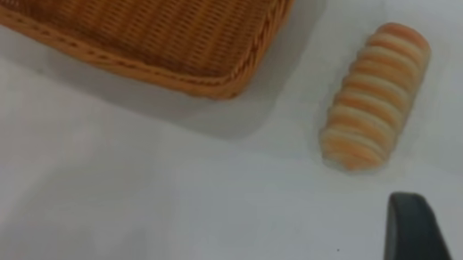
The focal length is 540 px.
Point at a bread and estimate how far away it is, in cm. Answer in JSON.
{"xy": [371, 106], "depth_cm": 44.9}
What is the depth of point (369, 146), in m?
0.437
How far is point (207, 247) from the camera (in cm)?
43.8
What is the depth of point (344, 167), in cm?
46.5
